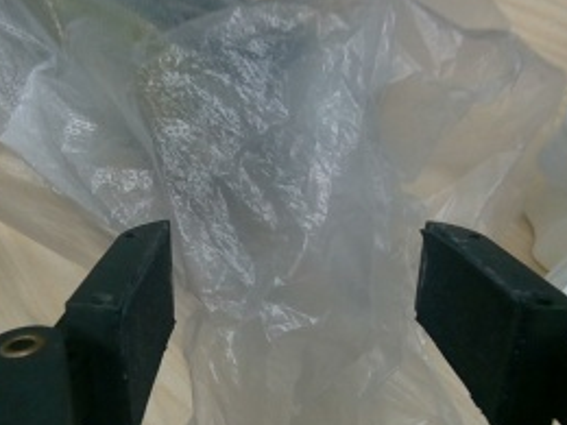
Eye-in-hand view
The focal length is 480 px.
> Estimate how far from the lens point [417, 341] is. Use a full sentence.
Point [417, 341] appears at a camera distance of 0.188 m.
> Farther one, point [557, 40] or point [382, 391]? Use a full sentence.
Checking point [557, 40] against point [382, 391], the farther from the camera turns out to be point [557, 40].
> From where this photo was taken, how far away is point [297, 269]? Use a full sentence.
Seen from the camera, point [297, 269] lies at a depth of 0.182 m.
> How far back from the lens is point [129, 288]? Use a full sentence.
The distance from the camera to point [129, 288] comes out to 0.073 m.
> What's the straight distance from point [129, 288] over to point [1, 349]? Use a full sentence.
A straight line from point [129, 288] to point [1, 349] would be 0.019 m long.
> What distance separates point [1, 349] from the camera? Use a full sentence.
The z-distance from the camera to point [1, 349] is 0.061 m.
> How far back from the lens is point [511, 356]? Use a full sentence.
Point [511, 356] lies at roughly 0.073 m from the camera.
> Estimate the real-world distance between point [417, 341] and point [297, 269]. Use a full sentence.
Point [297, 269] lies at a distance from point [417, 341] of about 0.055 m.
